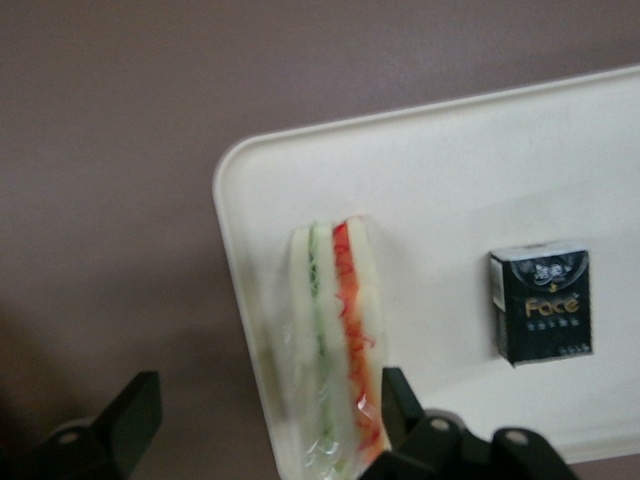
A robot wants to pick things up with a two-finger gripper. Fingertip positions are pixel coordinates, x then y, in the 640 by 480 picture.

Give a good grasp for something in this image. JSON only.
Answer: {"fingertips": [[470, 322], [593, 279]]}

